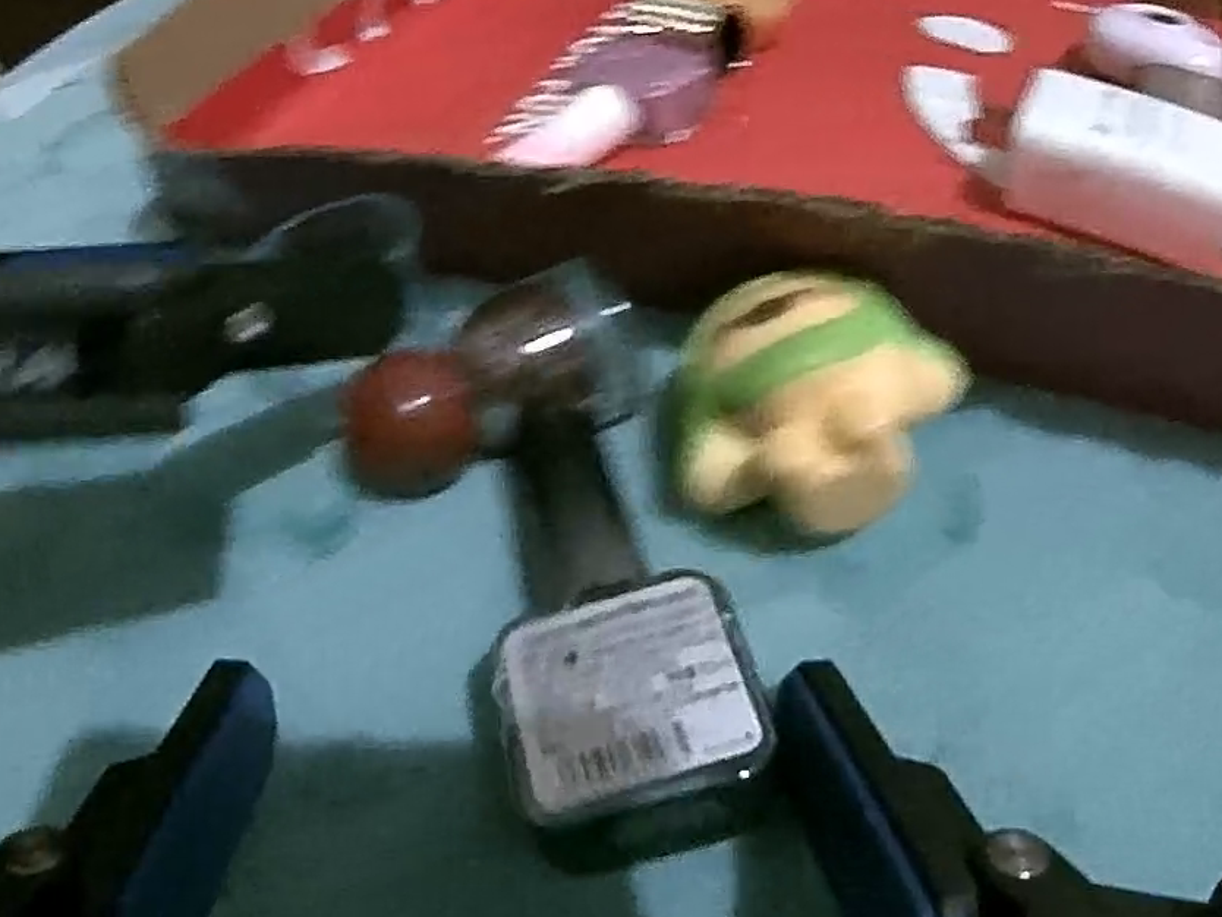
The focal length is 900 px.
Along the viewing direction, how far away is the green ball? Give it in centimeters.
Not in this picture
Find the red ball and give the pixel.
<410, 416>
At which pixel can you see a barcode label, and how far away, in centimeters?
<633, 718>, 10.7 centimeters
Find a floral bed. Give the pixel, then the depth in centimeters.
Not visible
